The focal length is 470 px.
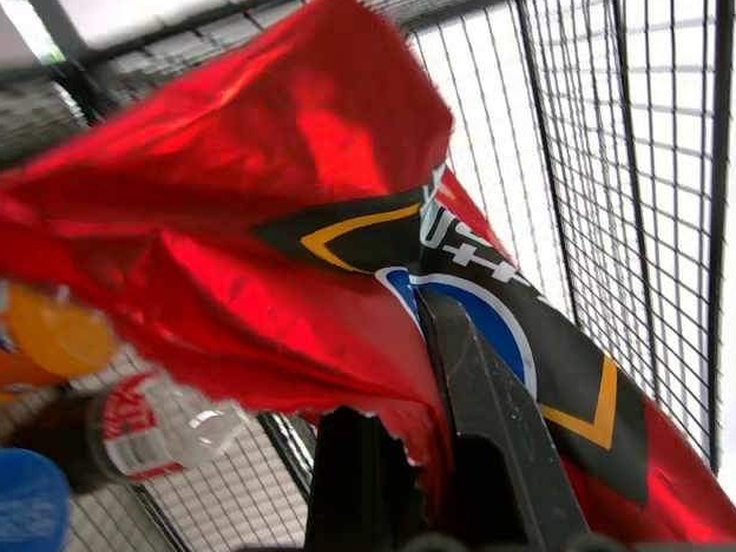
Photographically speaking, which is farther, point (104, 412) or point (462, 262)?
point (104, 412)

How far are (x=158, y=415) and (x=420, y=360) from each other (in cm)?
21.4

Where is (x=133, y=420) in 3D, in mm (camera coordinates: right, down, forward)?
(-121, 75, 238)

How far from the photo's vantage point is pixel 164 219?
0.251ft

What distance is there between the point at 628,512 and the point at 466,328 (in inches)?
1.55

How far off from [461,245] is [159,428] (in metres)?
0.21

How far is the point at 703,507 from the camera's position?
7.4 cm

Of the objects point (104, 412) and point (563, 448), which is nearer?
point (563, 448)

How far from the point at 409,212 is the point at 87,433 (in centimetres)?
23.2

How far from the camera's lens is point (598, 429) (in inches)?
3.12

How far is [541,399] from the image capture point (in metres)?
0.08

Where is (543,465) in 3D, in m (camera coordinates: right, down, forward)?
(0.023, 0.025, 0.060)

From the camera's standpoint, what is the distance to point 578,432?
0.08 meters

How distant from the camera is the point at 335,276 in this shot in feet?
0.26

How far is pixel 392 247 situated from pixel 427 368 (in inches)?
1.07

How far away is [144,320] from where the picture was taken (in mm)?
69

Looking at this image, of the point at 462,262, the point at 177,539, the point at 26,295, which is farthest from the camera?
the point at 177,539

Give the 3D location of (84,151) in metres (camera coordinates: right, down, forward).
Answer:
(-0.043, -0.019, 0.071)

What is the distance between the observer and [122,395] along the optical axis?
0.24 metres

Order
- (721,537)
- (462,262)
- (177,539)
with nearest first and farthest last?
(721,537) → (462,262) → (177,539)

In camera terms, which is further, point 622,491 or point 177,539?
point 177,539

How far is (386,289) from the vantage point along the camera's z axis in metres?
0.09

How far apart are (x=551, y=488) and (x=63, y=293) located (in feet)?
0.25
